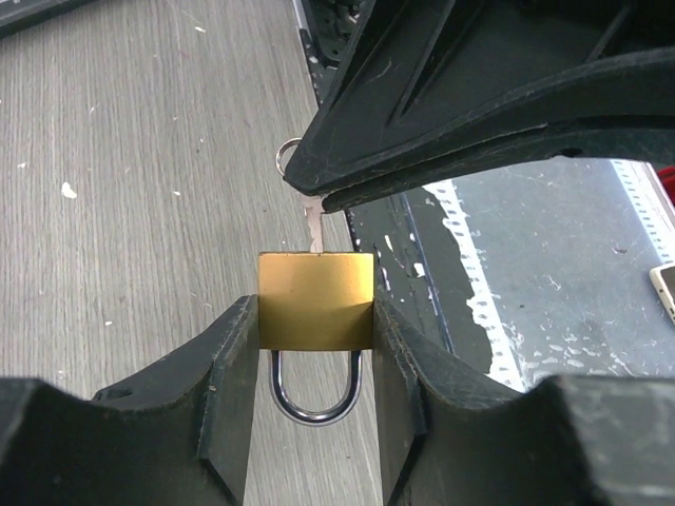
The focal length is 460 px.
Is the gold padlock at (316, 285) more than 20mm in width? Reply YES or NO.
YES.
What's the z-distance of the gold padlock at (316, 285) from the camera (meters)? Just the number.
0.14
